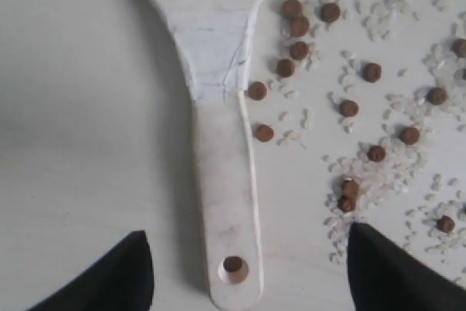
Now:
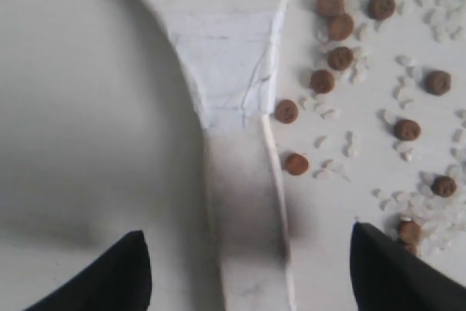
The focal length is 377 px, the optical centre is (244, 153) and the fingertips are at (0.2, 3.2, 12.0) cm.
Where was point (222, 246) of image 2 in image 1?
[205, 194]
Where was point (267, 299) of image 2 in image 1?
[239, 239]
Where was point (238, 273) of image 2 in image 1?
[216, 217]
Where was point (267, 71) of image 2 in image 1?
[243, 57]
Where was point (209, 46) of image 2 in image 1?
[199, 35]
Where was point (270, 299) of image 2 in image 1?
[241, 239]
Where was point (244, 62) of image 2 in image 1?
[226, 49]
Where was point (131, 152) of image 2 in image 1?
[132, 117]
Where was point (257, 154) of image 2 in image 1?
[234, 121]
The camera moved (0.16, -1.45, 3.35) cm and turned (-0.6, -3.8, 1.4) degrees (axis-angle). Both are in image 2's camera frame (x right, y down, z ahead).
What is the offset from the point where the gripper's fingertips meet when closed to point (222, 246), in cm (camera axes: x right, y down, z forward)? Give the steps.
Same point in image 1: (205, 194)
Lens distortion: small
Corrected for the turn = (205, 194) rotated by (0.6, 3.8, -1.4) degrees = (231, 190)
Parallax in y = 190 − 246 = -56 px
Pixels from centre = 190 − 153 = 37 px
Depth = (focal length × move down − pixels from centre × move ahead) / parallax = (377 × (-1.45) − 37 × 3.35) / (-56) = (-546.65 − 123.95) / (-56) = -670.6 / (-56) = 12.0 cm
Right of the camera = (x − centre x) × depth / focal length = (222 − 244) × 12.0 / 377 = -0.7 cm
Down from the camera = (y − centre y) × depth / focal length = (246 − 153) × 12.0 / 377 = 3.0 cm
Offset = (right, down, depth) − fingertips = (-0.7, 3.0, 12.0) − (0.2, 3.2, 12.0) = (-0.9, -0.2, 0.0) cm
Would the fingertips close on that exact spot? yes
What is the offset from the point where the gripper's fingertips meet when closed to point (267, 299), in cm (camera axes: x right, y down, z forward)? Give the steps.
Same point in image 1: (239, 239)
Lens distortion: small
Corrected for the turn = (239, 239) rotated by (0.6, 3.8, -1.4) degrees = (266, 235)
Parallax in y = 235 − 299 = -64 px
Pixels from centre = 235 − 153 = 82 px
Depth = (focal length × move down − pixels from centre × move ahead) / parallax = (377 × (-1.45) − 82 × 3.35) / (-64) = (-546.65 − 274.7) / (-64) = -821.35 / (-64) = 12.8 cm
Right of the camera = (x − centre x) × depth / focal length = (267 − 244) × 12.8 / 377 = 0.8 cm
Down from the camera = (y − centre y) × depth / focal length = (299 − 153) × 12.8 / 377 = 5.0 cm
Offset = (right, down, depth) − fingertips = (0.8, 5.0, 12.8) − (0.2, 3.2, 12.0) = (0.6, 1.8, 0.8) cm
Would the fingertips close on that exact spot? no
